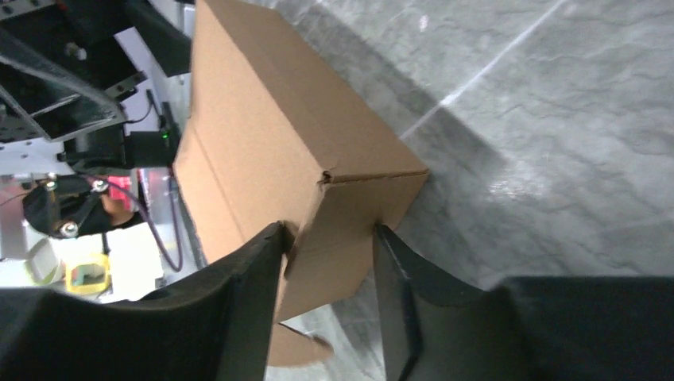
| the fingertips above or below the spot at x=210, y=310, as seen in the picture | Above |
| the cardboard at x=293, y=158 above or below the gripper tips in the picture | Above |
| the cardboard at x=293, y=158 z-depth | 5.1 in |
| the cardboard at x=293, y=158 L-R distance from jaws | Left 0.5 in |
